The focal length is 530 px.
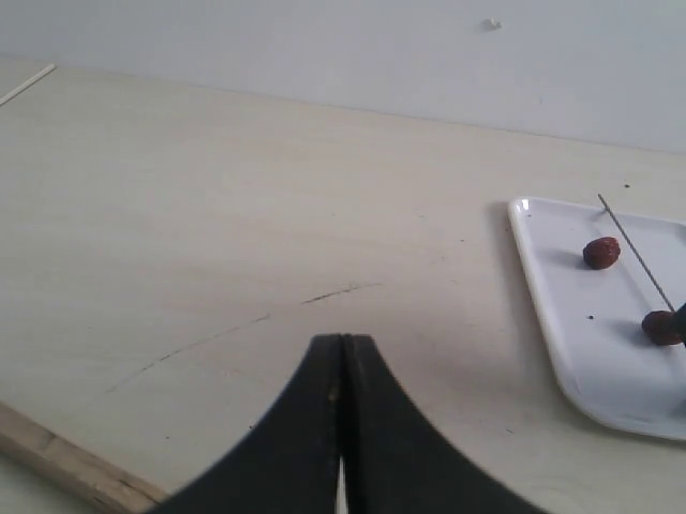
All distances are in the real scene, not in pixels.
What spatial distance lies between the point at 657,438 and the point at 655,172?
16.09 inches

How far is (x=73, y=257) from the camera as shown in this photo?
0.390 m

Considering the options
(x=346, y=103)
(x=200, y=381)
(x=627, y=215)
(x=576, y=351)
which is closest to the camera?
(x=200, y=381)

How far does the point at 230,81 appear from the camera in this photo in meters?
0.671

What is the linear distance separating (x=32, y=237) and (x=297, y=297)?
20.7 centimetres

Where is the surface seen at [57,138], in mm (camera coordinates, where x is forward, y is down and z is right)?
(527, -93, -281)

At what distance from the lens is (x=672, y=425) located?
13.13 inches

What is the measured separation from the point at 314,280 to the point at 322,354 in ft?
0.985

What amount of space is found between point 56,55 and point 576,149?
660mm

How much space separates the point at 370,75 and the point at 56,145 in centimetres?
36.0

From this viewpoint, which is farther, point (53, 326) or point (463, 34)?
point (463, 34)

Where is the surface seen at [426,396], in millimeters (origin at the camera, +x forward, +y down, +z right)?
(328, 102, 52)

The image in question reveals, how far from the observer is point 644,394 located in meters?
0.352

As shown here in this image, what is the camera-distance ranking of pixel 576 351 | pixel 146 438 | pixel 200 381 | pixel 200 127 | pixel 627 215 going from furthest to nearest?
pixel 200 127 > pixel 627 215 > pixel 576 351 > pixel 200 381 > pixel 146 438

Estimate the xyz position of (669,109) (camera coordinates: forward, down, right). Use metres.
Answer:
(0.660, -0.152, 0.406)

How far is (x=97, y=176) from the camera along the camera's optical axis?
1.581 feet

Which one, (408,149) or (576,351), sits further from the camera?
(408,149)

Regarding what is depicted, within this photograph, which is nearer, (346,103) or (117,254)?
(117,254)

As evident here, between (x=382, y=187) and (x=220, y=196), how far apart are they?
0.522ft

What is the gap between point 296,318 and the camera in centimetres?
36.8

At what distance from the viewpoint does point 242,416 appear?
0.989ft

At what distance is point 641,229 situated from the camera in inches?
20.46

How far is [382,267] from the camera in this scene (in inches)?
16.78
